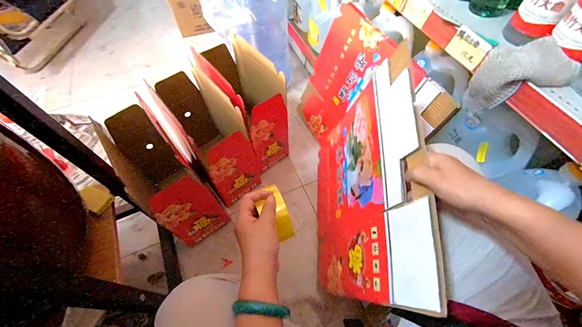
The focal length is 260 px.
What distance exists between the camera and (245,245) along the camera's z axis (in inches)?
14.48

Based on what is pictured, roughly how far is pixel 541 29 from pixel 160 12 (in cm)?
229.5

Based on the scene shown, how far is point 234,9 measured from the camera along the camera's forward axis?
86.1cm

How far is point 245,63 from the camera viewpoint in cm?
86.9

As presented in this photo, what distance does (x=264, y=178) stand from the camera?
0.975m

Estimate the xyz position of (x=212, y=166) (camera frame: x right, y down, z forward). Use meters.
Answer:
(-0.209, 0.009, 0.699)

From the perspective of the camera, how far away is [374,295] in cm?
42.9

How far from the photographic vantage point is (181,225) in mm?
705

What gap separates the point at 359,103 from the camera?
0.605 metres

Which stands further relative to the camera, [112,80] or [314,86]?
[112,80]

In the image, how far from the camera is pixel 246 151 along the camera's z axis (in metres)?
0.765

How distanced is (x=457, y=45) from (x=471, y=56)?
3.9 cm

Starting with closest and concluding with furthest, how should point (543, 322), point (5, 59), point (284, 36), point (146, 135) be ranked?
point (543, 322), point (146, 135), point (284, 36), point (5, 59)

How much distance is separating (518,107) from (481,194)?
266 mm

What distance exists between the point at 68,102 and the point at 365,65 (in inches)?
53.99

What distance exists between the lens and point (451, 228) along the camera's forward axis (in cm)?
41.1

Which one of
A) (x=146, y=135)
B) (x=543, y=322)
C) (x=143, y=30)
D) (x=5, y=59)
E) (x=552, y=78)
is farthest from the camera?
(x=143, y=30)

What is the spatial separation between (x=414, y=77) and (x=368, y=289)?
516 millimetres

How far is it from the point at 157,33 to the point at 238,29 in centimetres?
127.5

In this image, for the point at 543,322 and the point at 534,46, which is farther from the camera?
the point at 534,46

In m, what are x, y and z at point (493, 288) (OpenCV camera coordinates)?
(0.284, 0.176, 0.369)

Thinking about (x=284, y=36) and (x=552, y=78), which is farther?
(x=284, y=36)

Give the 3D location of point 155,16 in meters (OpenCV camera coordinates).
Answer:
(-1.010, -1.102, 1.967)
